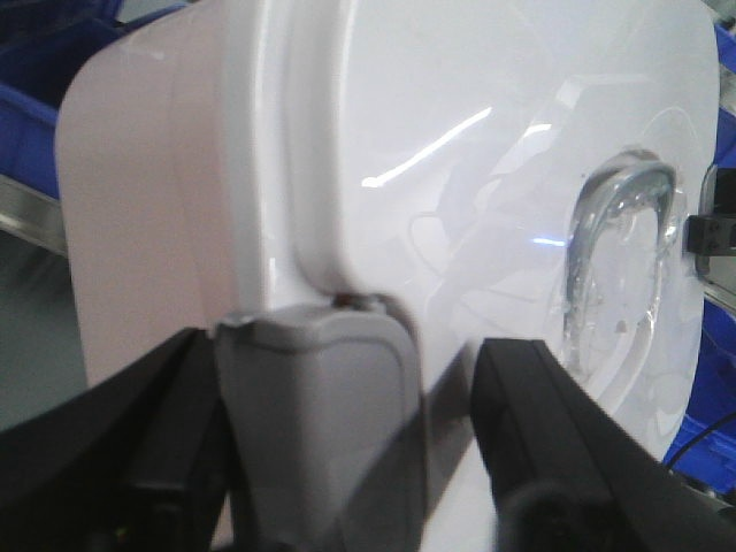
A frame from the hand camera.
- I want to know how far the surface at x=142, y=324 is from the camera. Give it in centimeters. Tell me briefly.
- About 14.3 cm.
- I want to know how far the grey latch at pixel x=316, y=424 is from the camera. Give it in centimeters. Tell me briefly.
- About 8.7 cm.
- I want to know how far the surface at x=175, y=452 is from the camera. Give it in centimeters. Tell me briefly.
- About 8.7 cm.
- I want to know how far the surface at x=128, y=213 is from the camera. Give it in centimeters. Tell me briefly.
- About 13.5 cm.
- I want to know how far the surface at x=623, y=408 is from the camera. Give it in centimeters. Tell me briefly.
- About 22.8 cm.
